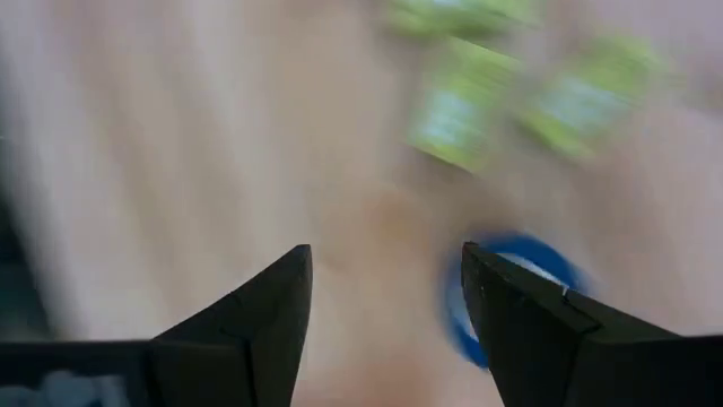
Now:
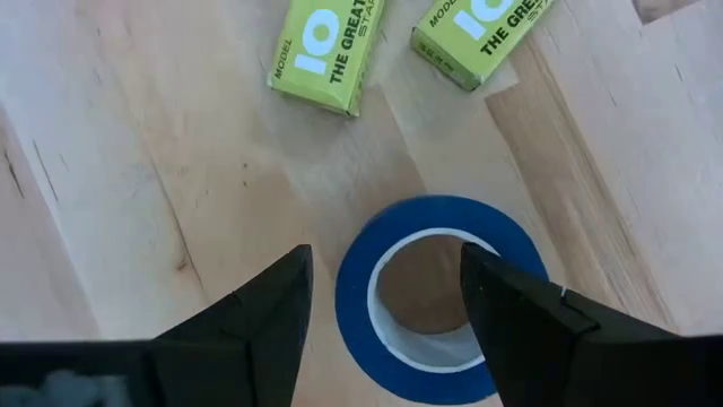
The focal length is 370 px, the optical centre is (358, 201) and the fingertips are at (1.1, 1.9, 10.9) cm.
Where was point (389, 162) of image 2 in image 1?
[493, 202]
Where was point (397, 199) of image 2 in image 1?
[490, 230]
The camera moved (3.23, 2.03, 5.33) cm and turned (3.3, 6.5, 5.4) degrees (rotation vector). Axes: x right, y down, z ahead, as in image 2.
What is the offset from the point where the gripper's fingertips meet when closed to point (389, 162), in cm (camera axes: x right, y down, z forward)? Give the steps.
In image 1: (493, 202)
Lens distortion: small
With the camera's turn undone = (493, 202) rotated by (-3.3, -6.5, -5.4) degrees = (448, 213)
Disparity in x = 448 - 389 = 59 px
Pixels from centre = 448 - 358 = 90 px
Depth = (focal length × move right - pixels from centre × move ahead) / disparity = (370 × 3.23 - 90 × 5.33) / 59 = (1195.1 - 479.7) / 59 = 715.4 / 59 = 12.1 cm
Right of the camera = (x - centre x) × depth / focal length = (389 - 358) × 12.1 / 370 = 1.0 cm
Down from the camera = (y - centre y) × depth / focal length = (162 - 201) × 12.1 / 370 = -1.3 cm
Offset = (right, down, depth) - fingertips = (1.0, -1.3, 12.1) - (1.1, 1.9, 10.9) = (-0.1, -3.2, 1.2) cm
If I closed now, would that point be between the fingertips? no
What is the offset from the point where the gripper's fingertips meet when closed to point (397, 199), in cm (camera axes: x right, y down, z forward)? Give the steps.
In image 1: (490, 230)
Lens distortion: small
With the camera's turn undone = (490, 230) rotated by (-3.3, -6.5, -5.4) degrees = (448, 240)
Disparity in x = 448 - 397 = 51 px
Pixels from centre = 448 - 358 = 90 px
Depth = (focal length × move right - pixels from centre × move ahead) / disparity = (370 × 3.23 - 90 × 5.33) / 51 = (1195.1 - 479.7) / 51 = 715.4 / 51 = 14.0 cm
Right of the camera = (x - centre x) × depth / focal length = (397 - 358) × 14.0 / 370 = 1.5 cm
Down from the camera = (y - centre y) × depth / focal length = (199 - 201) × 14.0 / 370 = -0.1 cm
Offset = (right, down, depth) - fingertips = (1.5, -0.1, 14.0) - (1.1, 1.9, 10.9) = (0.4, -2.0, 3.1) cm
If I closed now, would that point be between the fingertips? no
